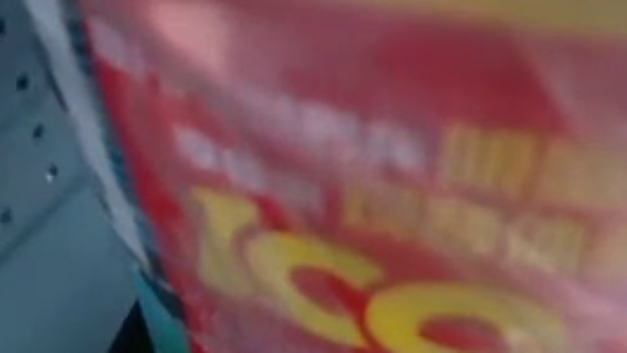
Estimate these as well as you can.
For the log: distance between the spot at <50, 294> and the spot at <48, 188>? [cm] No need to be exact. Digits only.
4
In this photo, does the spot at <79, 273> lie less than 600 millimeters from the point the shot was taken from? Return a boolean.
True
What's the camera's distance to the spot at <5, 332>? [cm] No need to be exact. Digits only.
28
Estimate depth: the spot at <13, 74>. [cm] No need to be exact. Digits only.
27
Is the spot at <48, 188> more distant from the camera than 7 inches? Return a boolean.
True
